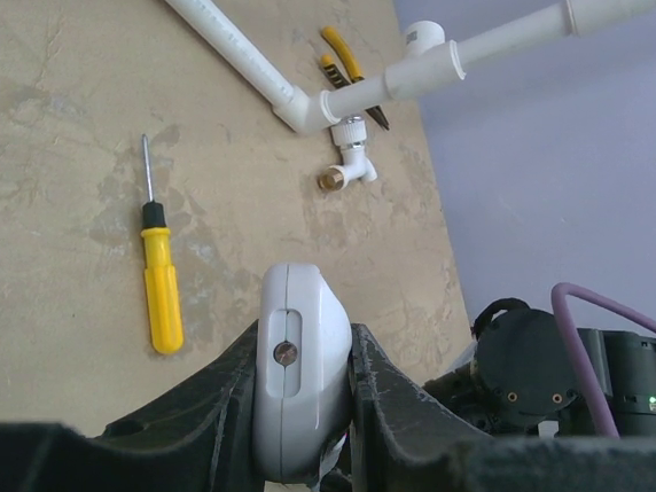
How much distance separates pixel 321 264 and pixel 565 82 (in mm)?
523

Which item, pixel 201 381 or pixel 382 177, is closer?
pixel 201 381

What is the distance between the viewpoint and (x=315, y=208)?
0.511m

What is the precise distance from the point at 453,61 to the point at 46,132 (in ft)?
0.977

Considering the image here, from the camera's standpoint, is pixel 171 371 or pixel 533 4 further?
pixel 533 4

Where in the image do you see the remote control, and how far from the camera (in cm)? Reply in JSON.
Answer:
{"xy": [302, 372], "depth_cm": 10.2}

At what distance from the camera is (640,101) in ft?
2.297

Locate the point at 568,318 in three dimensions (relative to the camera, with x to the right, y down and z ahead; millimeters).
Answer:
(130, 39, 261)

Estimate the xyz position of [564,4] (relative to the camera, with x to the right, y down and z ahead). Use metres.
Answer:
(0.172, -0.175, 0.351)

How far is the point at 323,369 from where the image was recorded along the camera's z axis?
0.103 meters

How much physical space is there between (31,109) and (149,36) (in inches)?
4.71

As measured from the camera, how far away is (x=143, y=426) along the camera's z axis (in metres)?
0.073

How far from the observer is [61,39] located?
0.310 m

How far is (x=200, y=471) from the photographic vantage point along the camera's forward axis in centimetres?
6.2

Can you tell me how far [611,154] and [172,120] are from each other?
65.2cm

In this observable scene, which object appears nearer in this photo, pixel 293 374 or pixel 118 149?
pixel 293 374

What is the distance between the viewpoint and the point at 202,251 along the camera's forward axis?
0.373m

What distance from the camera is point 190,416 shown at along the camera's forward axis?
0.078 metres
